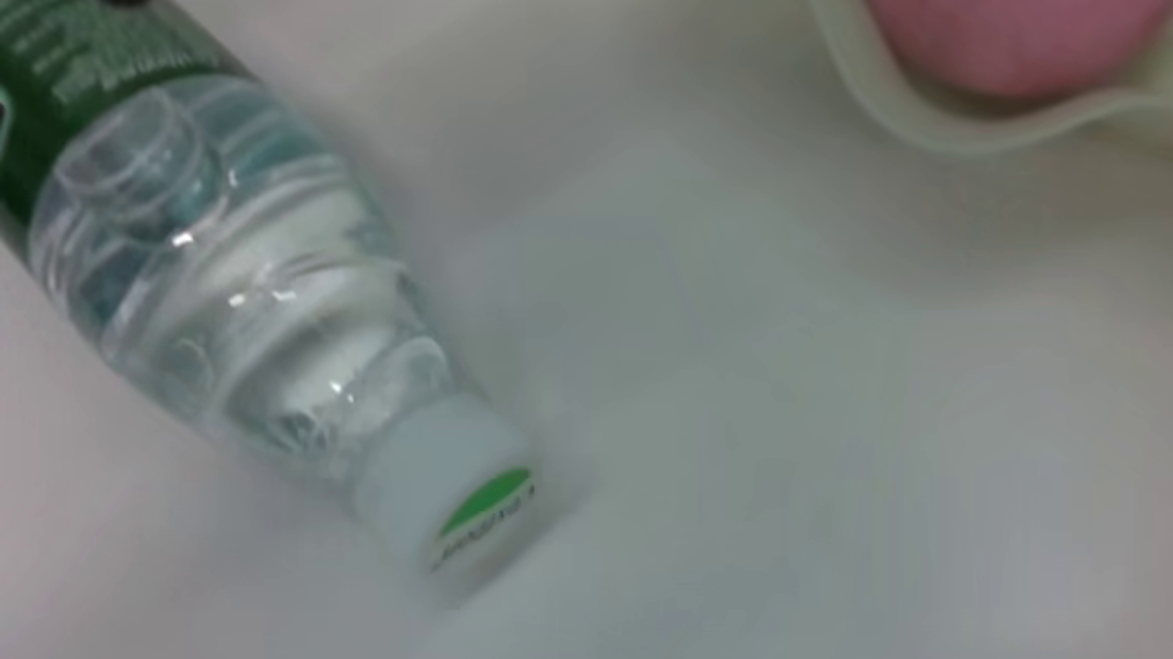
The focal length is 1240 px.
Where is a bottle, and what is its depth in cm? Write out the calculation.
Pixel: (216, 251)
Edges: (131, 382), (337, 158)
Apparent span = sqrt((337 - 131)^2 + (382 - 158)^2) = 304 px
Physical span ≈ 5.5 cm
Depth = focal length * physical span / apparent span = 1240 * 5.5 / 304 = 22.4 cm
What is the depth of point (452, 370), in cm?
22.4
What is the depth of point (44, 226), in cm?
22.6
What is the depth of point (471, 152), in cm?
28.1
